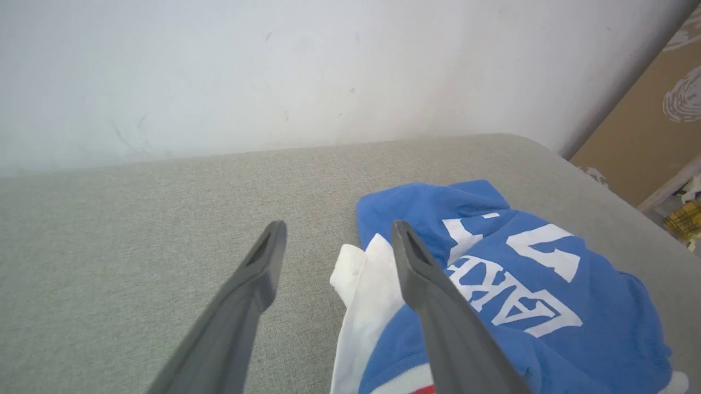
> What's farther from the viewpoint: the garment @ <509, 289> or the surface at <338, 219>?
the surface at <338, 219>
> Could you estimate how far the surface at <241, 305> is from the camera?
7.0 centimeters
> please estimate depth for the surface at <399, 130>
62.3 centimeters
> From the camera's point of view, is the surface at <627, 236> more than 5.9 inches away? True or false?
true
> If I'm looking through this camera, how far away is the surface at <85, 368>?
16.0 centimeters
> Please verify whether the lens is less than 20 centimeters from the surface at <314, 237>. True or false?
false
